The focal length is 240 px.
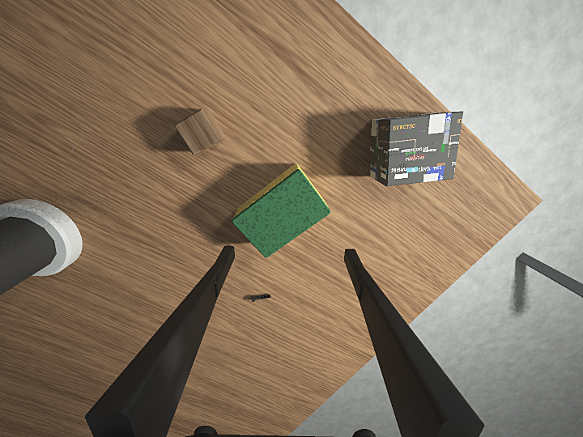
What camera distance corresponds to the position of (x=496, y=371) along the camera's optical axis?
1.745m

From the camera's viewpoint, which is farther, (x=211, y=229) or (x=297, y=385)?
(x=297, y=385)

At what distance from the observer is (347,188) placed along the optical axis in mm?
285

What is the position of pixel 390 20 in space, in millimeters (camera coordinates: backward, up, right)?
(-946, 768, 385)

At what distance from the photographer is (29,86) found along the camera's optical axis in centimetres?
23.2

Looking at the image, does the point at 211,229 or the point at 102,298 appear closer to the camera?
the point at 211,229

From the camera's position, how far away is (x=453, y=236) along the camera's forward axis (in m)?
0.317

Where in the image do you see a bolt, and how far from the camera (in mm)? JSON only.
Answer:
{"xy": [260, 297], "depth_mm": 329}

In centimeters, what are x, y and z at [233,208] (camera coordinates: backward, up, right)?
(-28.7, 1.2, -6.8)

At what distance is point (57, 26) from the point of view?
21.6 cm

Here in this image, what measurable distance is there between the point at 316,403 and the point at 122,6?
584mm

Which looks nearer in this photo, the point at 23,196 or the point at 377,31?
the point at 23,196

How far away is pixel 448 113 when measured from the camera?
21.5 cm

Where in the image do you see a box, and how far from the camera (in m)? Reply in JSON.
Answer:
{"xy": [414, 148], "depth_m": 0.225}

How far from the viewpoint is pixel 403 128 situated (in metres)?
0.218

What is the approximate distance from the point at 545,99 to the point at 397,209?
4.495ft

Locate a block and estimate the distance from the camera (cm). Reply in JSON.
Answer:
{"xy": [200, 131], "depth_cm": 22.6}

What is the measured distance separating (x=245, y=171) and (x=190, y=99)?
0.087 meters

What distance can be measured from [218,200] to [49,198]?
0.605 ft

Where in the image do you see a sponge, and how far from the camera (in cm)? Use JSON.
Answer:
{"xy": [280, 211], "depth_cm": 24.9}

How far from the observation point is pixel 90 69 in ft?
0.752
